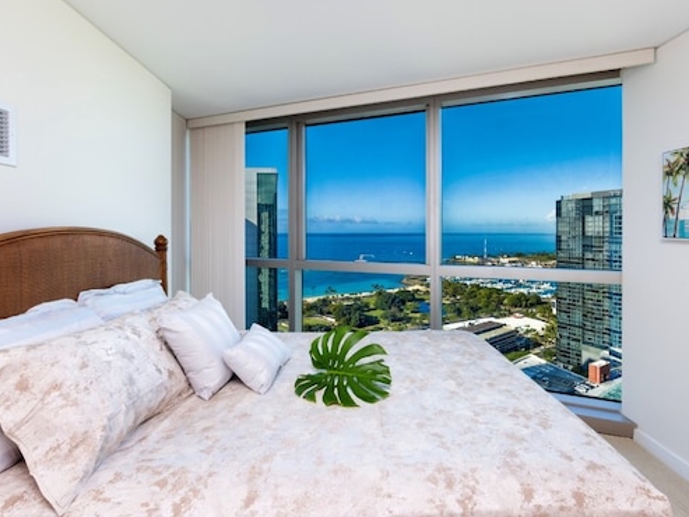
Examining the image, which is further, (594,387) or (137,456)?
(594,387)

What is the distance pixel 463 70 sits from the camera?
2.45 m

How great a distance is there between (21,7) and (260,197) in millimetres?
2182

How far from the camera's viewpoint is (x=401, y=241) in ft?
10.4

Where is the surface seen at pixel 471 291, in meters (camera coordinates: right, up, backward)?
(1.06, -0.27, -2.96)

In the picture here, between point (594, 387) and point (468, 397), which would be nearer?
point (468, 397)

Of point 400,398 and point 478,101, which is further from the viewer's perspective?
point 478,101

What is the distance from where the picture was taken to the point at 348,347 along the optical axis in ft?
6.09

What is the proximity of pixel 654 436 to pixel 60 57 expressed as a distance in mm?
3938

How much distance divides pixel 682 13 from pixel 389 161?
6.65 feet

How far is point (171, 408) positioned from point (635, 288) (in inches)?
109

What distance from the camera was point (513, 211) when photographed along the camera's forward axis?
9.41 ft

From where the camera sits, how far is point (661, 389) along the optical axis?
84.3 inches

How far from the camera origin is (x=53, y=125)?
1.79 meters

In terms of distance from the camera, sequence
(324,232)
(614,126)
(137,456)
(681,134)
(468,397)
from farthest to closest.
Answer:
(324,232) > (614,126) > (681,134) > (468,397) > (137,456)

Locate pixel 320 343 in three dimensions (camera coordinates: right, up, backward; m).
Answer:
(-0.13, -0.47, -2.04)

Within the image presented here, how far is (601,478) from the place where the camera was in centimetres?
97

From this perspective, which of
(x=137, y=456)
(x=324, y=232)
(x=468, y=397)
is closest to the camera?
(x=137, y=456)

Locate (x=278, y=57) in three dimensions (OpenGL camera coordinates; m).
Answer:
(-0.41, 1.28, -2.33)

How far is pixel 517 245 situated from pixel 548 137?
874mm

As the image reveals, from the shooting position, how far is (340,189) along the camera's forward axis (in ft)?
11.3

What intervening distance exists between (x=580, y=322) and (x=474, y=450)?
6.94 feet

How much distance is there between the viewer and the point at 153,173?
101 inches
